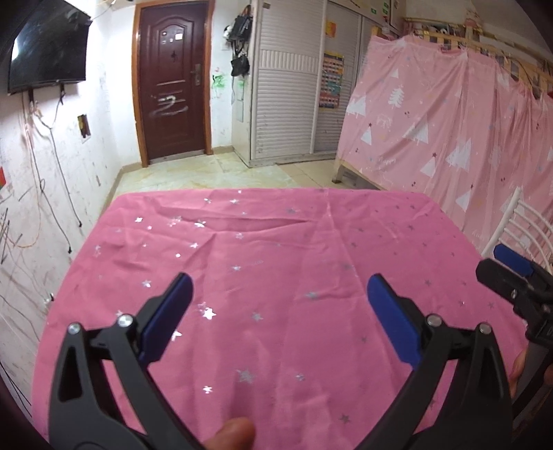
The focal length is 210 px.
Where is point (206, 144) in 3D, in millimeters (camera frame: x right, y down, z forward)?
(-905, -908, 2412)

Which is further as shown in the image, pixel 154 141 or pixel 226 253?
pixel 154 141

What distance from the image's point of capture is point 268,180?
1.99m

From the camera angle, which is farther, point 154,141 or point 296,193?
point 154,141

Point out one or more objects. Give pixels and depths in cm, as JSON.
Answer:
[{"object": "pink star-print cloth", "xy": [276, 242], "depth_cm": 23.1}]

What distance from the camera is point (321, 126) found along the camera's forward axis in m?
2.33

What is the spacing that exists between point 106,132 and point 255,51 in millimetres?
1682

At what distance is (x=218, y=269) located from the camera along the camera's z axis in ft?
0.64

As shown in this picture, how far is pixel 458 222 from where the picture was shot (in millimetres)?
1007

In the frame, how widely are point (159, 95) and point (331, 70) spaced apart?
1956 millimetres

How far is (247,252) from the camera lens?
0.22m

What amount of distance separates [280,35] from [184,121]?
144.4 centimetres

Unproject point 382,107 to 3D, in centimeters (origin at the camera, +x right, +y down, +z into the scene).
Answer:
(82.0, -88.4, 138.9)

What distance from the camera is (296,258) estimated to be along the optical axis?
0.703 ft

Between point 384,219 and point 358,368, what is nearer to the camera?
point 358,368

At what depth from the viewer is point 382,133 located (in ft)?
4.74

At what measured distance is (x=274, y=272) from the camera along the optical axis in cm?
19.7

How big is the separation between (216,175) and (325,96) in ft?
4.95
